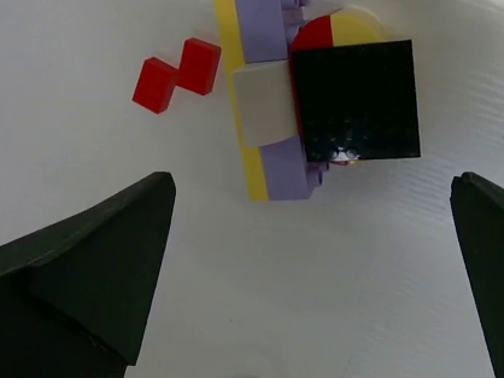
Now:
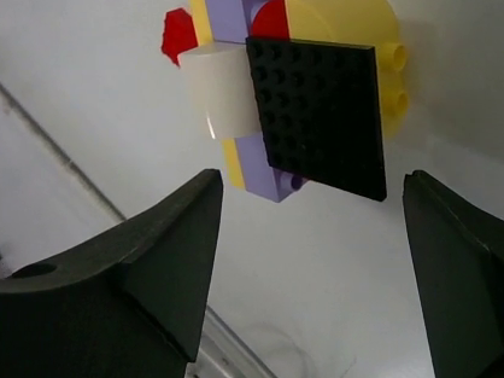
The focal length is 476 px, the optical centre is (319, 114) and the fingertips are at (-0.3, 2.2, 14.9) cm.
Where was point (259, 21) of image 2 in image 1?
[301, 37]
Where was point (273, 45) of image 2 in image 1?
[324, 51]
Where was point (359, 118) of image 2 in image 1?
[404, 94]
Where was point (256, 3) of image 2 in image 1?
[290, 26]
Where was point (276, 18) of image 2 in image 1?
[319, 32]
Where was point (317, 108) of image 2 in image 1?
[367, 93]
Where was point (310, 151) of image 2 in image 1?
[357, 133]
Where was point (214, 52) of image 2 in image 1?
[261, 66]
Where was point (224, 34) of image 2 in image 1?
[260, 55]
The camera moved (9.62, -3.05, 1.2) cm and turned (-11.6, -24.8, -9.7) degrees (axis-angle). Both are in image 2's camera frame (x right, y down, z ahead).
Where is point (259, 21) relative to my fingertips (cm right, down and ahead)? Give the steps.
Same point in image 1: (301, 37)
Lens distortion: small
Without the rotation = (301, 37) rotated by (11.6, 24.8, 9.7) degrees = (548, -63)
Parallax in x = 548 - 259 = 289 px
Pixels from centre = 548 - 319 = 229 px
Depth = (focal length · move right - pixels from centre · move ahead) / parallax = (476 · 9.62 - 229 · 1.2) / 289 = (4579.12 - 274.8) / 289 = 4304.32 / 289 = 14.9 cm
Right of the camera = (x - centre x) · depth / focal length = (259 - 319) · 14.9 / 476 = -1.9 cm
Down from the camera = (y - centre y) · depth / focal length = (21 - 114) · 14.9 / 476 = -2.9 cm
Offset = (right, down, depth) - fingertips = (-1.9, -2.9, 14.9) - (-0.3, 2.2, 14.9) = (-1.6, -5.1, 0.0) cm
Between the fingers? no
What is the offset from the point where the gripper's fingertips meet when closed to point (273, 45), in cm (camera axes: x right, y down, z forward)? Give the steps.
Same point in image 1: (324, 51)
Lens distortion: small
Without the rotation = (324, 51) rotated by (11.6, 24.8, 9.7) degrees = (574, -44)
Parallax in x = 574 - 273 = 301 px
Pixels from centre = 574 - 319 = 255 px
Depth = (focal length · move right - pixels from centre · move ahead) / parallax = (476 · 9.62 - 255 · 1.2) / 301 = (4579.12 - 306) / 301 = 4273.12 / 301 = 14.2 cm
Right of the camera = (x - centre x) · depth / focal length = (273 - 319) · 14.2 / 476 = -1.4 cm
Down from the camera = (y - centre y) · depth / focal length = (45 - 114) · 14.2 / 476 = -2.1 cm
Offset = (right, down, depth) - fingertips = (-1.4, -2.1, 14.2) - (-0.3, 2.2, 14.9) = (-1.1, -4.3, -0.7) cm
Between the fingers? no
